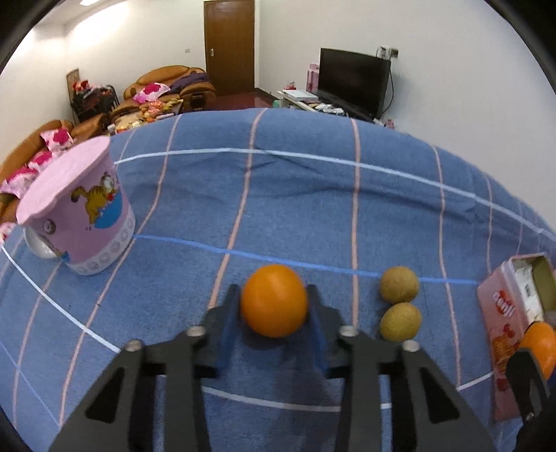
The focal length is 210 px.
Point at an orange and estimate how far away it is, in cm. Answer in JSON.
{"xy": [275, 305], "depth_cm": 9.5}
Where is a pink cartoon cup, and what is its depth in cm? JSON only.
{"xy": [91, 206], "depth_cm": 10.5}
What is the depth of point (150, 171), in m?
0.187
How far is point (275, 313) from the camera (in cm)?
9.4
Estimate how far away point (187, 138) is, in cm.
18.1
